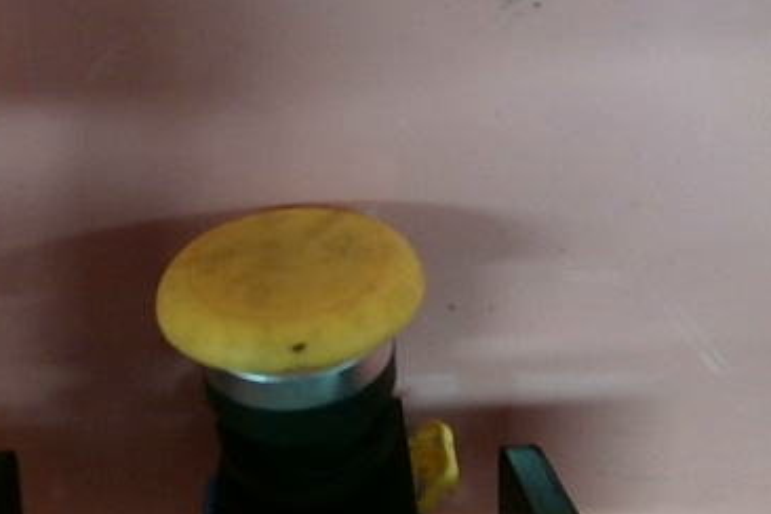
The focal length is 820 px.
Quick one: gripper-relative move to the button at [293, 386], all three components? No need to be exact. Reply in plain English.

About 7 millimeters to the right, 33 millimeters up and 43 millimeters back.

